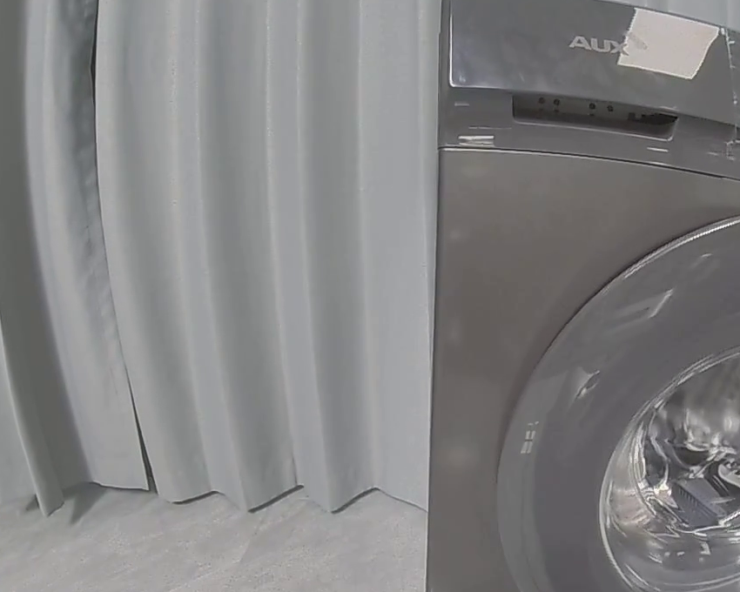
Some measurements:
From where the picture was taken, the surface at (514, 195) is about 320mm away.
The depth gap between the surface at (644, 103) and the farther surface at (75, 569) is 485mm.
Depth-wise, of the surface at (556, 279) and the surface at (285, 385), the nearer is the surface at (556, 279).
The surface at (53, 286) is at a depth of 926mm.
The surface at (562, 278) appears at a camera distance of 323mm.
